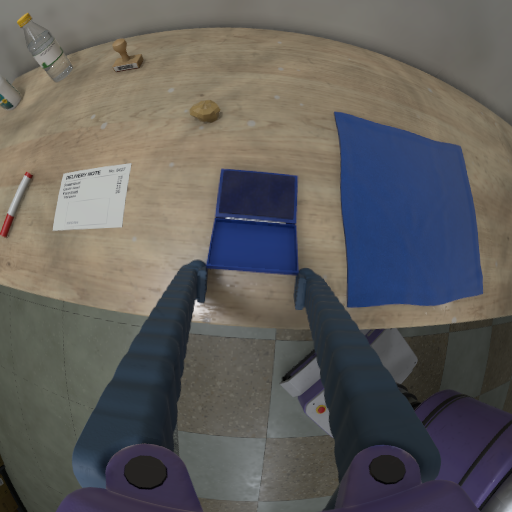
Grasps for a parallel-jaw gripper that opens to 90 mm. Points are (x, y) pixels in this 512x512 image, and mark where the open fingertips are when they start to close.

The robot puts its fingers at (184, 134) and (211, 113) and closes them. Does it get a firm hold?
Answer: No

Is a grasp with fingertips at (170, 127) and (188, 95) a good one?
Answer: No

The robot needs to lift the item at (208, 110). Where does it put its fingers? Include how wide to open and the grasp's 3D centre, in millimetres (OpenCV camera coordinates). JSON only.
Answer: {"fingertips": [[181, 115], [229, 115]], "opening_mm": 78, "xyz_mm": [-81, -225, 342]}

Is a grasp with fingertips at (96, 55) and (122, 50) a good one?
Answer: No

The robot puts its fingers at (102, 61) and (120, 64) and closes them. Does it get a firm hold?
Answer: No

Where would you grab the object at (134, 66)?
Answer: [[108, 54], [137, 48]]

